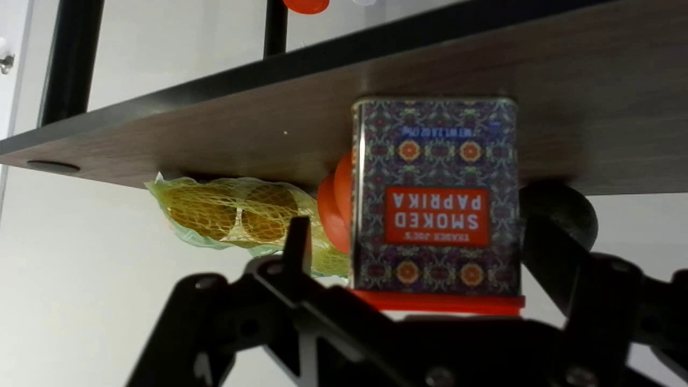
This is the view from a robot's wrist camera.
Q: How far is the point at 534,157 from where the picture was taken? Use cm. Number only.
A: 23
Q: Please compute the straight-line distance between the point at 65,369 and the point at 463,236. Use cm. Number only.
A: 114
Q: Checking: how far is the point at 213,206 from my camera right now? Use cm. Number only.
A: 31
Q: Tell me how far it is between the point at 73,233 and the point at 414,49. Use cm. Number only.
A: 115
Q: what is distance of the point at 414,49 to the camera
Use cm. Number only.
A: 12
